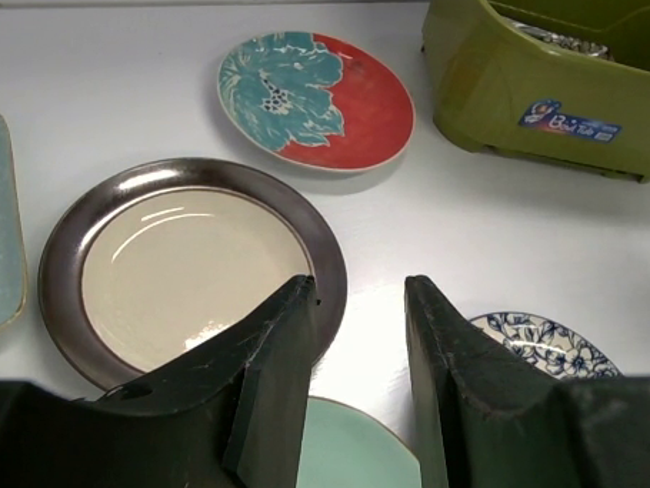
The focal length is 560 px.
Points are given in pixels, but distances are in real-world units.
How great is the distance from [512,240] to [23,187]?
0.450 meters

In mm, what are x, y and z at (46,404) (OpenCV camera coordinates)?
(-19, 11, 41)

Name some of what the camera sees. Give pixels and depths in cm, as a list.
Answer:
- cream plate (190, 274): 45.5 cm

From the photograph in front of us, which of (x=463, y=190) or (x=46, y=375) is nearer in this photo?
(x=46, y=375)

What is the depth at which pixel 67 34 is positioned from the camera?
23.08 inches

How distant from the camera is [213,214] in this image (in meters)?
0.489

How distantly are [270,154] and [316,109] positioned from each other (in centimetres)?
8.4

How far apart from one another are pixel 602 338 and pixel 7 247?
51.6cm

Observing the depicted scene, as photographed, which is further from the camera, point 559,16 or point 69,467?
point 559,16

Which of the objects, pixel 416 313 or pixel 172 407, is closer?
pixel 172 407

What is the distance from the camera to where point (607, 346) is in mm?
519

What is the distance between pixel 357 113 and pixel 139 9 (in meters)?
0.273

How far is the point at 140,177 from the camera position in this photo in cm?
47.7

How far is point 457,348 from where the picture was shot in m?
0.091

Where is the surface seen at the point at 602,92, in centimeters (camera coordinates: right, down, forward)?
(27.7, -15.2, 52.8)

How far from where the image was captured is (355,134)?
589 mm

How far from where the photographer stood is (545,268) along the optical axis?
557mm

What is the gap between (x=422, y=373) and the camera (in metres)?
0.108
